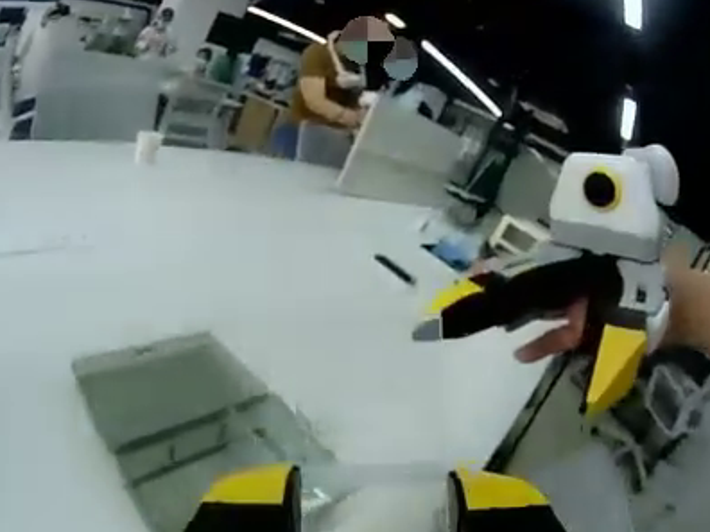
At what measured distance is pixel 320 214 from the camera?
101.5 cm

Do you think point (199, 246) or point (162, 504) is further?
point (199, 246)

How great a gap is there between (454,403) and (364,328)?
0.18 metres

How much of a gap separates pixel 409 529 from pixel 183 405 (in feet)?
0.79

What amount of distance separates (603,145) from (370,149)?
4.88m

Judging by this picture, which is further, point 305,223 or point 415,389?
point 305,223

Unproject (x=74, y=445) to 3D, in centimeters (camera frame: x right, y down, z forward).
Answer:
(-23.7, 14.0, 22.6)

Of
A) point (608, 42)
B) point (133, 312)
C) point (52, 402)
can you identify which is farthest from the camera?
point (608, 42)

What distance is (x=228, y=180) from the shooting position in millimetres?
977

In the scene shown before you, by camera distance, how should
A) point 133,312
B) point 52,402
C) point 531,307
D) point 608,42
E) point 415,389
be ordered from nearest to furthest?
point 531,307 → point 52,402 → point 133,312 → point 415,389 → point 608,42

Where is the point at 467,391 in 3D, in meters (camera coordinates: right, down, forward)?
(0.172, 0.191, 0.545)

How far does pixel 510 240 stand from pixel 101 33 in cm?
467.8

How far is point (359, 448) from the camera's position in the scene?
1.200ft

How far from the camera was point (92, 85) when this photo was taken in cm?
88.3

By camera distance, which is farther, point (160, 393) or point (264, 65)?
point (264, 65)

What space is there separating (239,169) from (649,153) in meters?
1.10

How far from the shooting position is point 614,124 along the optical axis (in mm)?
3890

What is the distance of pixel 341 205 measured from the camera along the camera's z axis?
1.20m

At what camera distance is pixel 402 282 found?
0.83 metres

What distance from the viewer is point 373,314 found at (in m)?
0.64

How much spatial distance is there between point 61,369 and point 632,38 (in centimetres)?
406.7

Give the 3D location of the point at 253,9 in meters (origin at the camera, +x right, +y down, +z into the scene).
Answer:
(-1.370, -3.478, 4.139)

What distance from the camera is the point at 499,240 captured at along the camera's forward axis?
1333mm
